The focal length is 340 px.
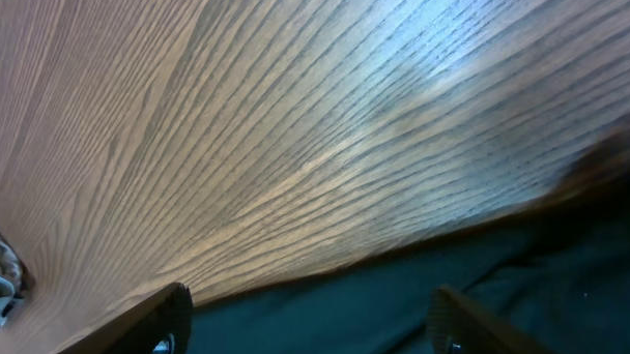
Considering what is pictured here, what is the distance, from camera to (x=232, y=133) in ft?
0.78

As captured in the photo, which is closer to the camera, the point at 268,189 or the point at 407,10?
the point at 407,10

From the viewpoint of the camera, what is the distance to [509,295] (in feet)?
0.63

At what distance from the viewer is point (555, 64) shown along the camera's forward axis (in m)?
0.15

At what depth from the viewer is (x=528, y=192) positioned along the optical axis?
6.80 inches

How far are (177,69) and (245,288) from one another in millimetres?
186

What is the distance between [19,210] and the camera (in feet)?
1.39

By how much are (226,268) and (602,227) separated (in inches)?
10.16

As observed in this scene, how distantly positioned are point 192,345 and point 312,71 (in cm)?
31.1

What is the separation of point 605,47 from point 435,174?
8.9 centimetres

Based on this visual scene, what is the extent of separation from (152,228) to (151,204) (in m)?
0.03

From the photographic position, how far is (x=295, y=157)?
223mm

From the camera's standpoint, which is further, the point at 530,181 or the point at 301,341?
the point at 301,341

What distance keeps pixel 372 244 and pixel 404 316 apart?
0.177 feet

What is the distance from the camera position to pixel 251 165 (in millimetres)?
241

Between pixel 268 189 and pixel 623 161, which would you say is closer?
pixel 623 161

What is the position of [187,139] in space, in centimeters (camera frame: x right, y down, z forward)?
(-9.9, -2.9, 25.8)

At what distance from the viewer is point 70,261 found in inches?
16.24

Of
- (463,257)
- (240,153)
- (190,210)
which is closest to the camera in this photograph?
(463,257)

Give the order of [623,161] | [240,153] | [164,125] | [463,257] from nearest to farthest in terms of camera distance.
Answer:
[623,161]
[463,257]
[240,153]
[164,125]

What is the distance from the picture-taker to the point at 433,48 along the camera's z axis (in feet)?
0.55

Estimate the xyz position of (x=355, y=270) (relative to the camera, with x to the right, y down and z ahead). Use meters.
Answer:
(0.029, 0.066, 0.235)

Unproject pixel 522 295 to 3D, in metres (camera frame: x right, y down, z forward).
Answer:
(0.117, 0.067, 0.189)
